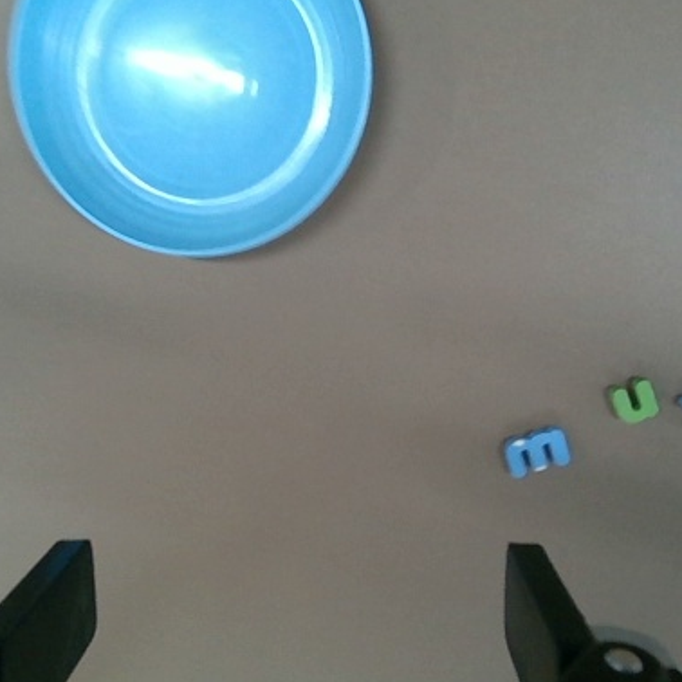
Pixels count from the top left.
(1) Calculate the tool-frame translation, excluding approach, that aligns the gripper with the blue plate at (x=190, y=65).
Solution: left: 3.0 inches and up: 7.3 inches
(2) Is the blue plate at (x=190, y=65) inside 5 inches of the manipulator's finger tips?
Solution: no
